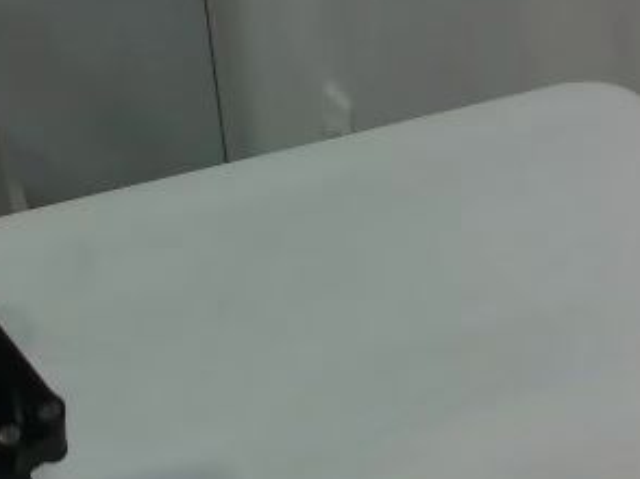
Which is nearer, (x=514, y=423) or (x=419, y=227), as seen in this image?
(x=514, y=423)

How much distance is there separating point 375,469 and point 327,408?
1.68 inches

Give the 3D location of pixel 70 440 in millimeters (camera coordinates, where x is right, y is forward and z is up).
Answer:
(-97, 502, -78)

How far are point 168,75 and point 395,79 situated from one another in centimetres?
63.9

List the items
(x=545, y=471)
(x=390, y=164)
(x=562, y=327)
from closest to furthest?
(x=545, y=471) < (x=562, y=327) < (x=390, y=164)

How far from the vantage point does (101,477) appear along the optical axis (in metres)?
0.480

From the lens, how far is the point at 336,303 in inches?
23.00

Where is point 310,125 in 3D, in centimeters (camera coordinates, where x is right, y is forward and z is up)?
(-1.1, 144.6, 12.4)

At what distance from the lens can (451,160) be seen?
0.706 metres

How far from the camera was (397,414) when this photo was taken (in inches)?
19.97

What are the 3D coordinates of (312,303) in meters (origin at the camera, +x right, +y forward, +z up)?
(-0.003, 0.585, -0.028)

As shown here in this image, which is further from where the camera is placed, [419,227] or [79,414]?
[419,227]

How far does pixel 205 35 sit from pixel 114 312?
121.0cm

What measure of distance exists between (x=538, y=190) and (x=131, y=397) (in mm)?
247

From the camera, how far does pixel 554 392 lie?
1.692 ft

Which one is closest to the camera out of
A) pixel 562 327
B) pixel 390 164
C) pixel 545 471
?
pixel 545 471

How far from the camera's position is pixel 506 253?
0.614m

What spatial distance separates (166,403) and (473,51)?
1.872 ft

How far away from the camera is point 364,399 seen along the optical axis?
20.36 inches

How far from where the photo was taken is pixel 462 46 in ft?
3.411

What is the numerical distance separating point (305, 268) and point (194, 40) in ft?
3.879

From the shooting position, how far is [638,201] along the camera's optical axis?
651 mm
